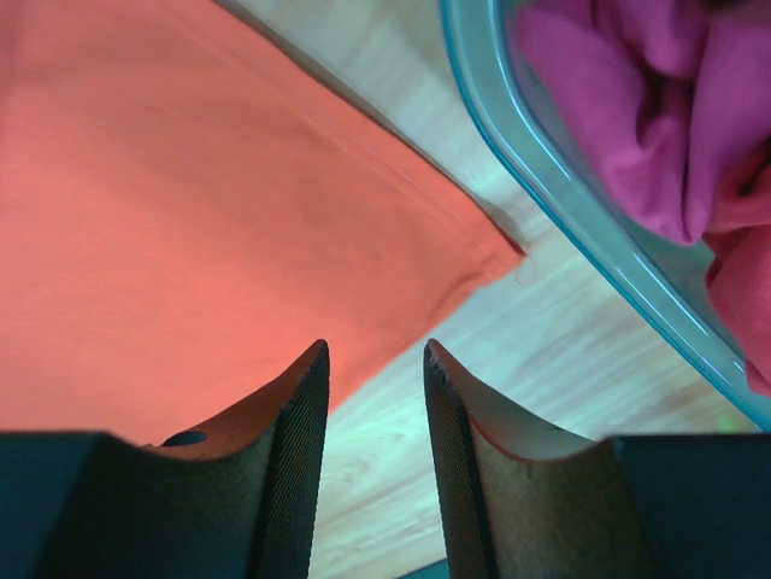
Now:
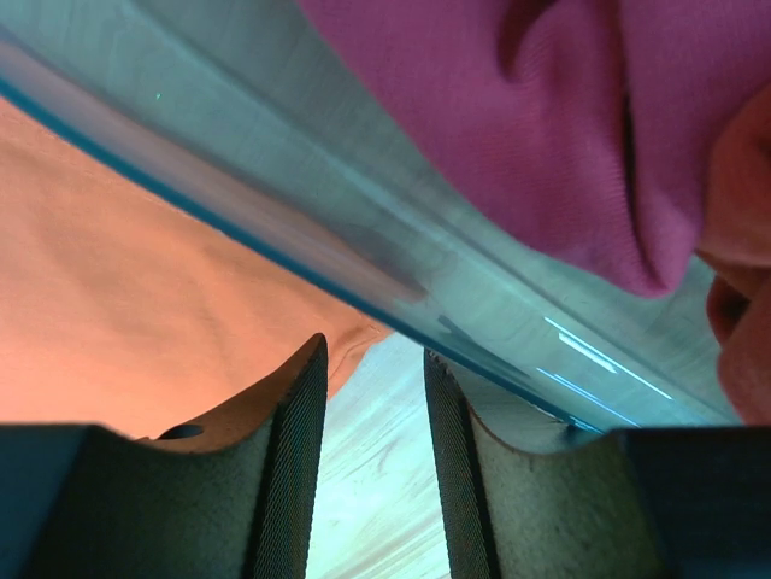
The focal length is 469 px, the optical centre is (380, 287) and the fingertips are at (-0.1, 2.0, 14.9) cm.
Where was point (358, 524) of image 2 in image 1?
[416, 439]
